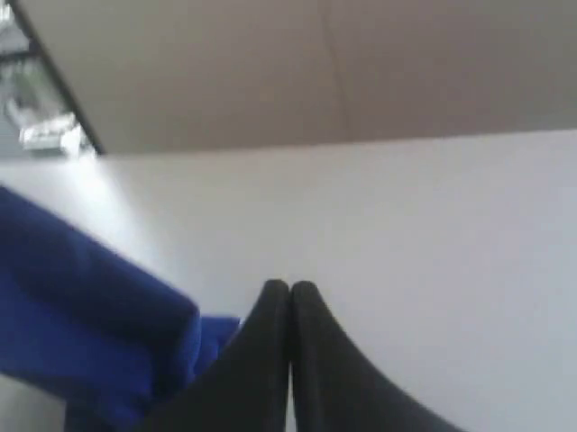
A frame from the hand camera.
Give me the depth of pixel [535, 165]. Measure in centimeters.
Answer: 53.5 centimeters
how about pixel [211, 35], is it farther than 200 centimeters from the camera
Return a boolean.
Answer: false
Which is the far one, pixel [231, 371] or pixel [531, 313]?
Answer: pixel [531, 313]
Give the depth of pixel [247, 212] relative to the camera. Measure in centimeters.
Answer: 57.8 centimeters
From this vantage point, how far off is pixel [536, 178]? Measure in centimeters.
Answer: 51.4 centimeters
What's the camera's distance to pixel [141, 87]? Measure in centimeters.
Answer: 94.4 centimeters
